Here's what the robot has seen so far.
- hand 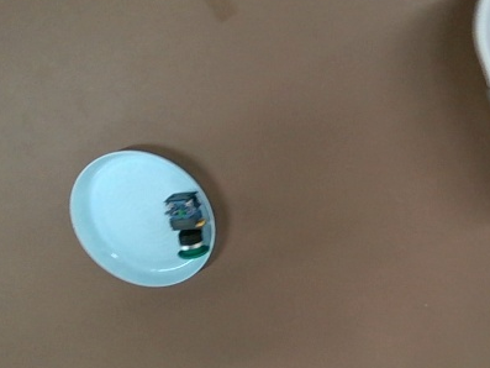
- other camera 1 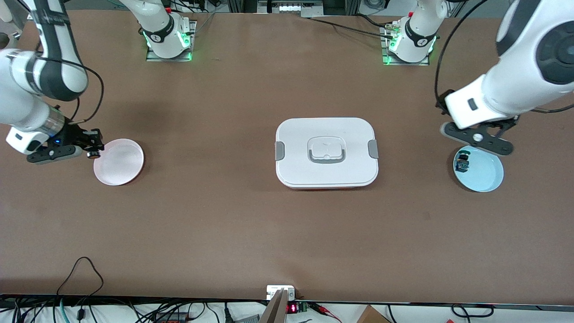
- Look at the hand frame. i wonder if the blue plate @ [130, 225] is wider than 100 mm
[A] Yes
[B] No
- A
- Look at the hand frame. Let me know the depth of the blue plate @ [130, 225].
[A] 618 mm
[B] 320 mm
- A
